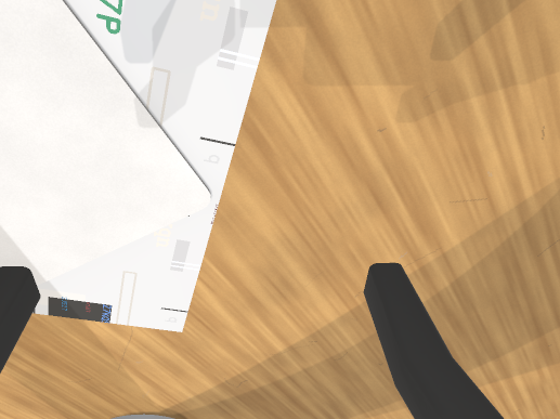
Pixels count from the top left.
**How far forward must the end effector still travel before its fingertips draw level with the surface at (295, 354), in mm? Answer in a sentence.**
In the pointing direction, the distance still to close between the jaws and the surface at (295, 354) is 76 mm.

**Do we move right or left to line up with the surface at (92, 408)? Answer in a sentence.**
From the hand's current position, the surface at (92, 408) is to the left.

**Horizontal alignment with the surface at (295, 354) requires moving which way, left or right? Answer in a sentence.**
Relative to my fingers, the surface at (295, 354) is on my right.

